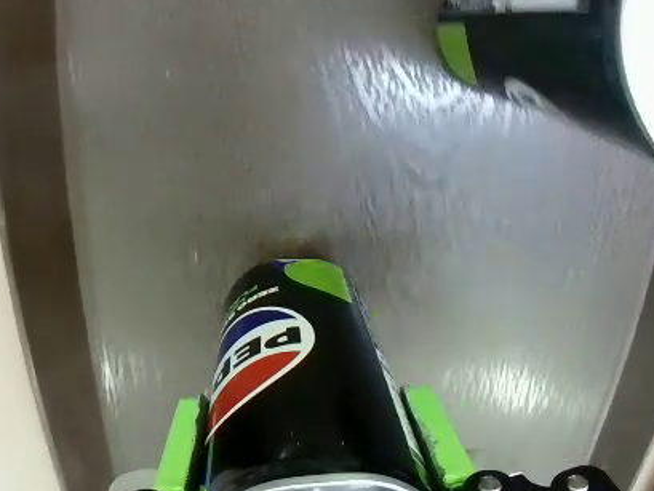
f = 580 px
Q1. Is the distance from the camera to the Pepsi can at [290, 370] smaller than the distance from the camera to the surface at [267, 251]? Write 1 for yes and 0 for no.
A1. 1

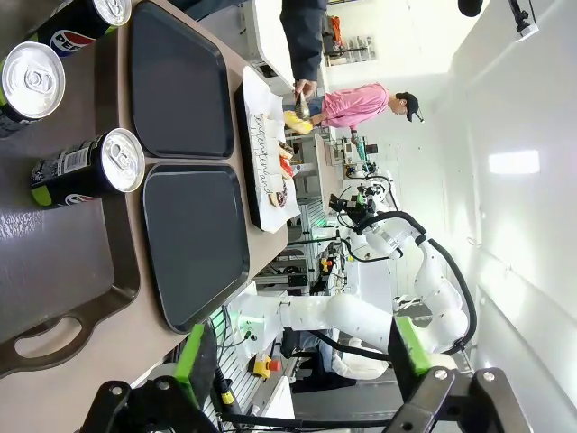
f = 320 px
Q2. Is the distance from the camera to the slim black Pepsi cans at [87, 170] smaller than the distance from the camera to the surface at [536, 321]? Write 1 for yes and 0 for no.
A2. 1

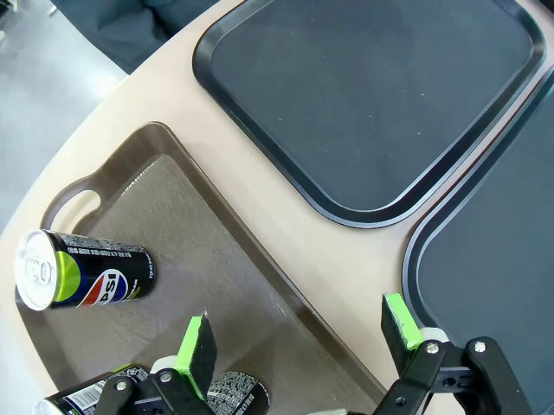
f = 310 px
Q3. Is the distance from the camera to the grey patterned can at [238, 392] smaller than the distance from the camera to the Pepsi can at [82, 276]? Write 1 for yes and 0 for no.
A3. 0

